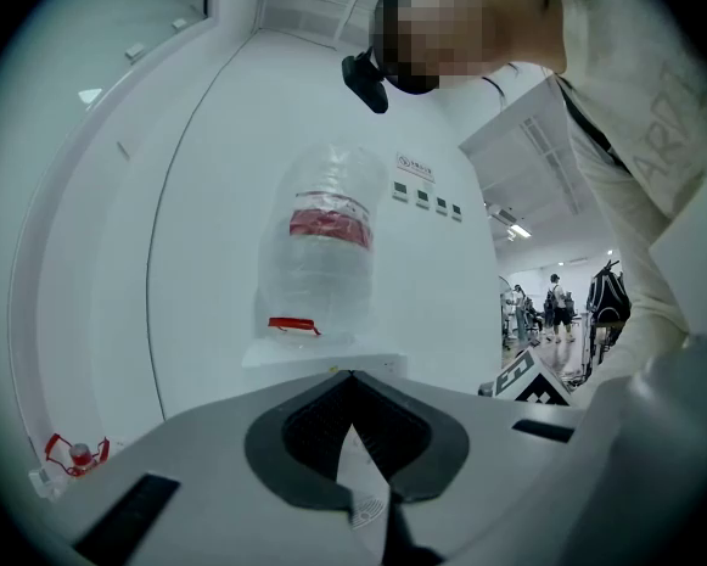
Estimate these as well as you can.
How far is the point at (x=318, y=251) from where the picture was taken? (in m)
0.354 m, roughly.
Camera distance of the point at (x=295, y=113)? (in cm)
61.3 cm or so.
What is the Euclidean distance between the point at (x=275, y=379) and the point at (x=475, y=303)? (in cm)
My estimate is 103.4 cm.
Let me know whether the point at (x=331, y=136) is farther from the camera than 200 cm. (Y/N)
N
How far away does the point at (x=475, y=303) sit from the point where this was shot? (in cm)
About 90.7 cm from the camera.
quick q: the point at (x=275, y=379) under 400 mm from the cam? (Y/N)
Y
